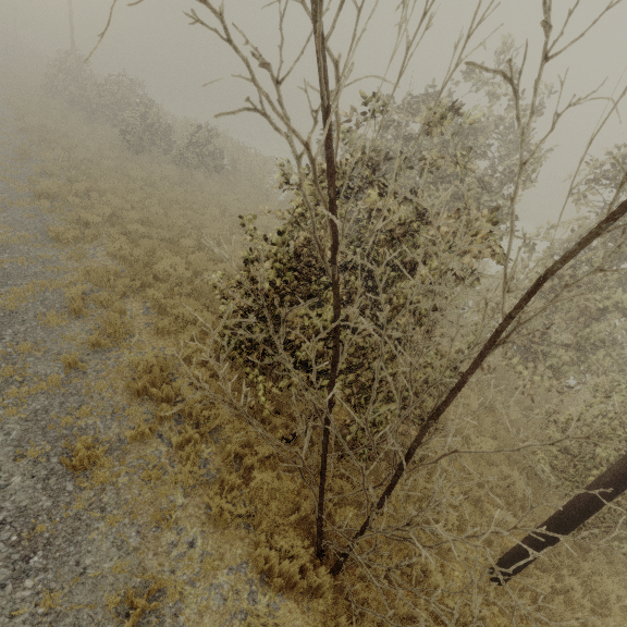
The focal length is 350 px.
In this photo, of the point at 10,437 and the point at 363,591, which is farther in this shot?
the point at 10,437

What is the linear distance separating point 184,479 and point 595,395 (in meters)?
7.52

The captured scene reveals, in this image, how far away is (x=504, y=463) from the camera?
25.7ft

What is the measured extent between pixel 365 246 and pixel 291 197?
604 inches

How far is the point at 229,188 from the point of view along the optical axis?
20031 millimetres

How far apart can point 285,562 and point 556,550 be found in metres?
4.96

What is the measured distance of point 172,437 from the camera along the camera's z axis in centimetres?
596

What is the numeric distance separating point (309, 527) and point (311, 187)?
5.27m

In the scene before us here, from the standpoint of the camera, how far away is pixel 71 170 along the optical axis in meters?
16.3

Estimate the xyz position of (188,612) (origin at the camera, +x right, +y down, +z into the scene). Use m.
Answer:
(-1.58, 3.79, 4.29)

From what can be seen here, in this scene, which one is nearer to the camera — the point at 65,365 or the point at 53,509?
the point at 53,509

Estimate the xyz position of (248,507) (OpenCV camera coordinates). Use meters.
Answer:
(-0.98, 2.94, 5.17)

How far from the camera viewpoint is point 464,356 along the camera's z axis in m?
3.37

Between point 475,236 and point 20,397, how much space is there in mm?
7638

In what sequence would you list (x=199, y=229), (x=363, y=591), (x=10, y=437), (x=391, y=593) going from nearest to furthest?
(x=363, y=591)
(x=391, y=593)
(x=10, y=437)
(x=199, y=229)

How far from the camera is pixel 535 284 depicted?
2.55 meters

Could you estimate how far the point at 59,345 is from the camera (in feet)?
24.4

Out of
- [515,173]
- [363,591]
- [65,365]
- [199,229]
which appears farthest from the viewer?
[199,229]

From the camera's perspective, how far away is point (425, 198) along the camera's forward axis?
937cm
